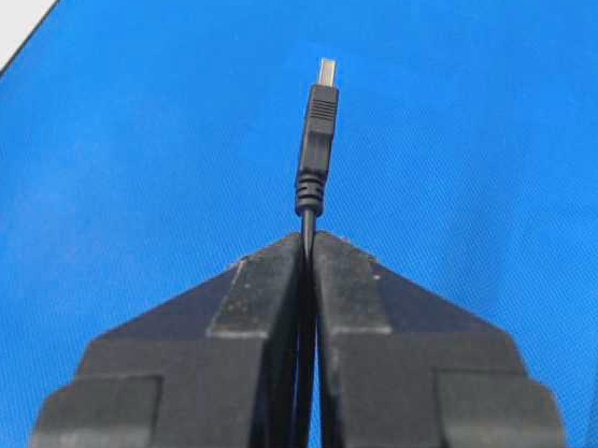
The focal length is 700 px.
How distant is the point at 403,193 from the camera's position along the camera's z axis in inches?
10.52

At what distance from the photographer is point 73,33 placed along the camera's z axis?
0.308 metres

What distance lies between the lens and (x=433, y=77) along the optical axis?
11.65 inches

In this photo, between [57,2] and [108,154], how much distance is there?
9.2cm

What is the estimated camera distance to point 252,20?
312 mm

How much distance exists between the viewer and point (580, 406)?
8.95 inches

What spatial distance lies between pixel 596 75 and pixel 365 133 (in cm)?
10.6

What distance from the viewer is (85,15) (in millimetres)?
314

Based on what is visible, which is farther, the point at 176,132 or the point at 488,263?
the point at 176,132

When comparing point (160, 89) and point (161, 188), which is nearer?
point (161, 188)

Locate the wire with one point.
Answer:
(316, 136)

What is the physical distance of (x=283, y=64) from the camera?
11.79 inches

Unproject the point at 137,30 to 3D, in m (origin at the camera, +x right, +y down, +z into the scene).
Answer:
(-0.071, -0.085, 0.309)

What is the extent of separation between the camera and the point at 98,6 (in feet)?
1.037

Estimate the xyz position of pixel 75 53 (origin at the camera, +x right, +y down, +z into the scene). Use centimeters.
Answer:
(-9.6, -7.4, 30.2)

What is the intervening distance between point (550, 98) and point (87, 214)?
19.3 cm

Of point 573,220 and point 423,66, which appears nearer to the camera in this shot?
point 573,220

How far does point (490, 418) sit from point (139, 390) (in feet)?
0.131
